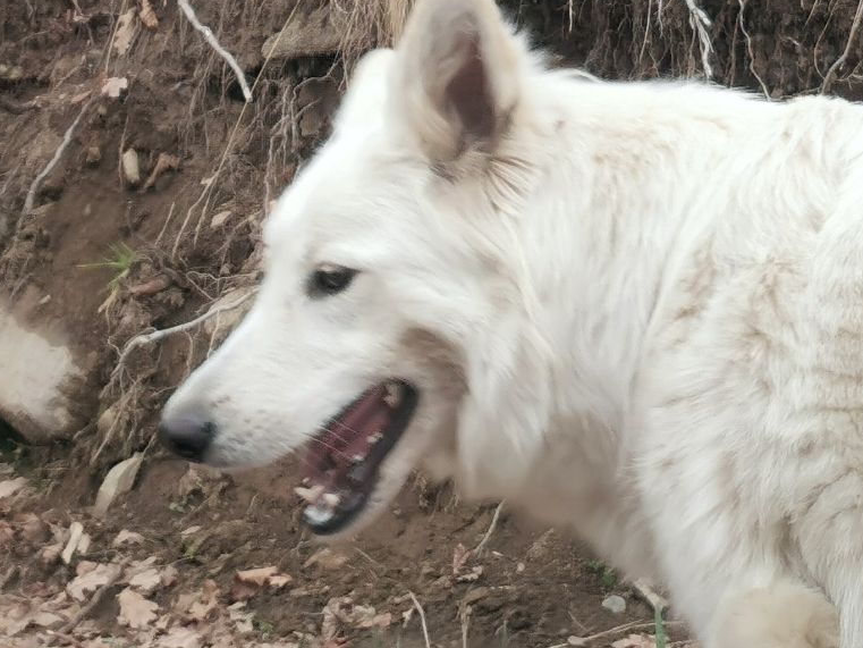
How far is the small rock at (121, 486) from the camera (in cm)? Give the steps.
Endpoints: (142, 453), (93, 513)
Physical size ≈ 35.4 cm
Size in pixels = √((142 - 93)² + (513 - 453)²) = 77 px
Focal length ≈ 1130 px
Distance = focal length · physical size / size in pixels = 1130 · 35.4 / 77 = 519.5 cm
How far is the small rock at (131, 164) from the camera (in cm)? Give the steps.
Endpoints: (129, 148), (133, 185)
Physical size ≈ 19.9 cm
Size in pixels = √((133 - 129)² + (185 - 148)²) = 37 px
Distance = focal length · physical size / size in pixels = 1130 · 19.9 / 37 = 607.8 cm
